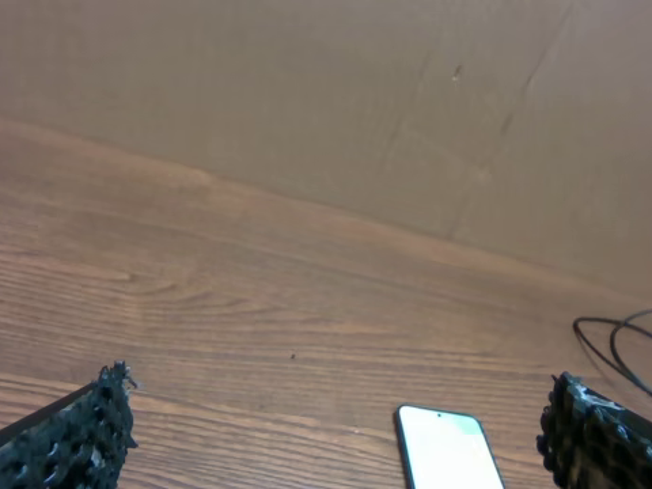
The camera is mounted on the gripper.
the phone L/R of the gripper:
right
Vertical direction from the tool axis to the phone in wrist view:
down
